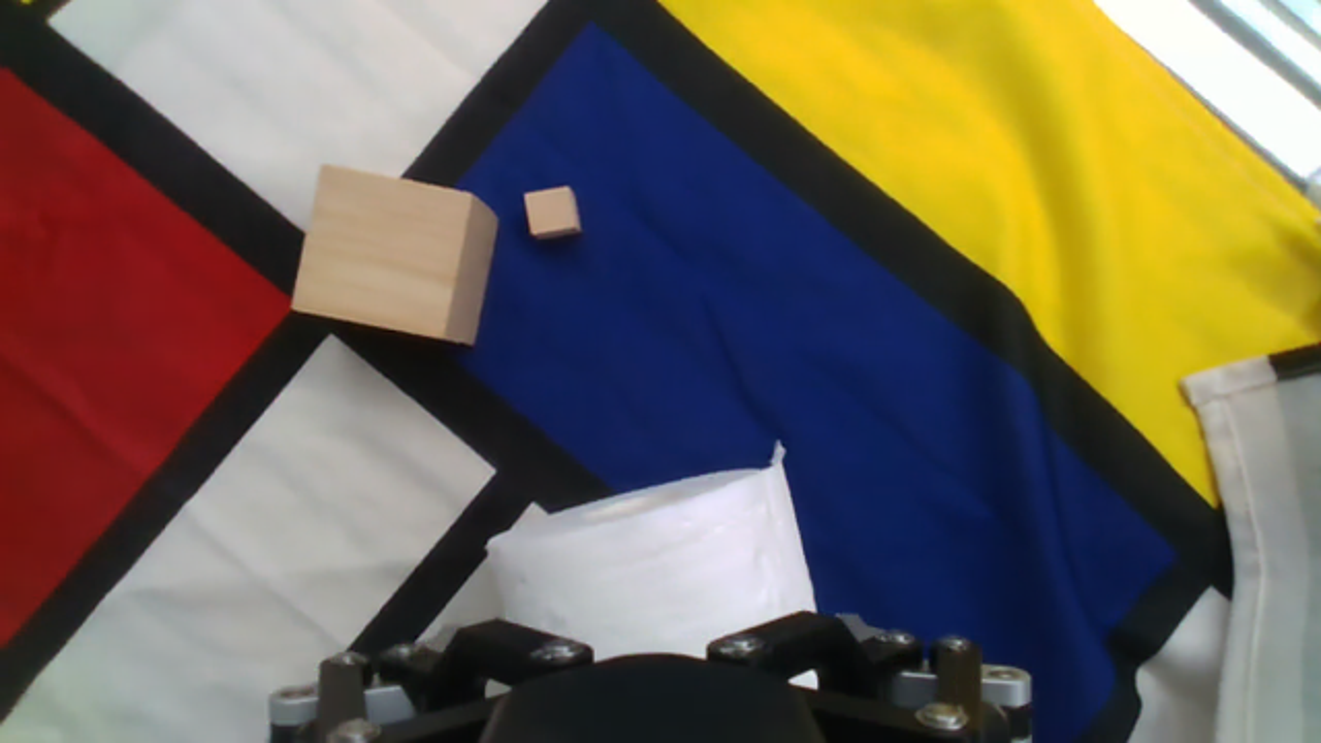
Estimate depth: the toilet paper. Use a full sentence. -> The scene depth at the toilet paper is 31.1 centimetres.
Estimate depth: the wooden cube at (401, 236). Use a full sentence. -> The scene depth at the wooden cube at (401, 236) is 36.5 centimetres.
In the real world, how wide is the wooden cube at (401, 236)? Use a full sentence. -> A gripper closing on the wooden cube at (401, 236) needs an opening of about 7.3 centimetres.
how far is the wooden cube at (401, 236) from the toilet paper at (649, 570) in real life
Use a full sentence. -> Between the toilet paper at (649, 570) and the wooden cube at (401, 236), the distance is 16.3 centimetres.
